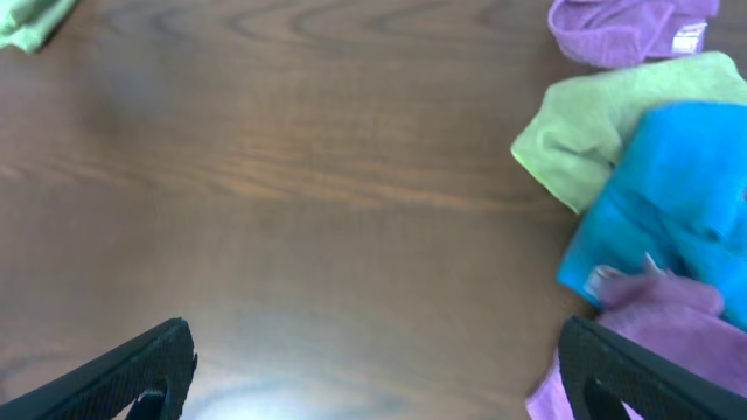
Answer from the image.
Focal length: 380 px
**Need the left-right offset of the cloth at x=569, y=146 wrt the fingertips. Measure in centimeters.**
Right 18.6 cm.

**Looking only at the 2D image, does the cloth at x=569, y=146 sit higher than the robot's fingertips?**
Yes.

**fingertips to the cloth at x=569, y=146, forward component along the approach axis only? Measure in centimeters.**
Approximately 27.8 cm.

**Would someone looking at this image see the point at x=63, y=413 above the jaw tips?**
No.

